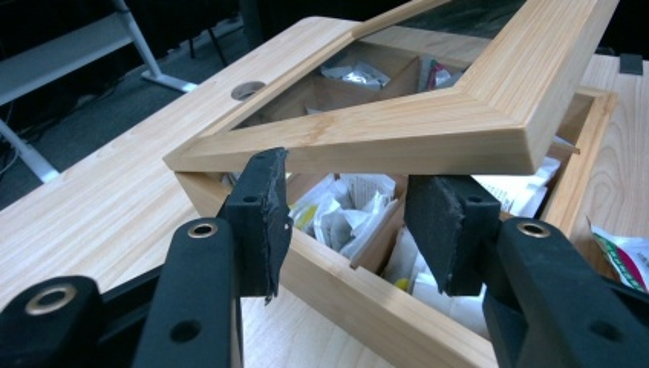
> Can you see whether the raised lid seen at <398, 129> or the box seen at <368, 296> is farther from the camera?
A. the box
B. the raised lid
A
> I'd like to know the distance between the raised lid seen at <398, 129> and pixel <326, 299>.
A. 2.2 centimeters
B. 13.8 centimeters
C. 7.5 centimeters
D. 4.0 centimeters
B
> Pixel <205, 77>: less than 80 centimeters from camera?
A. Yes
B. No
B
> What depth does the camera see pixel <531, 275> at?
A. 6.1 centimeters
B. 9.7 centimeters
A
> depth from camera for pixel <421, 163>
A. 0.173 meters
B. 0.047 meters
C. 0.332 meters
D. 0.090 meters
D
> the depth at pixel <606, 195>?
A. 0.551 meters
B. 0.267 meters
B
